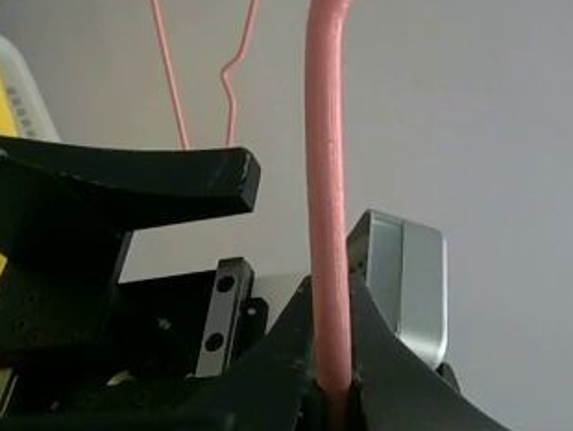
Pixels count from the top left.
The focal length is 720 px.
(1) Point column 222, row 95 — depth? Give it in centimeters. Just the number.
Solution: 69.0
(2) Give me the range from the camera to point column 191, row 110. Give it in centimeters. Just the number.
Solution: 70.1
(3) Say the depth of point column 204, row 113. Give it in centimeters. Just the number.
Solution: 70.0
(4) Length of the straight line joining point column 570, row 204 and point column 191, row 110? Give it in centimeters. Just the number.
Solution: 37.3
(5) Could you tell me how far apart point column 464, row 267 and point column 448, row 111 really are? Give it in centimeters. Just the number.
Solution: 15.8
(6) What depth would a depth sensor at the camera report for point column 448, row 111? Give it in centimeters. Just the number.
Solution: 65.7
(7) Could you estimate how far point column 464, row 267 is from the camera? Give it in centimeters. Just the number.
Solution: 70.9
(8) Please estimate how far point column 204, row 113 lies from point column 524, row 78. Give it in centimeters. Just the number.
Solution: 30.0
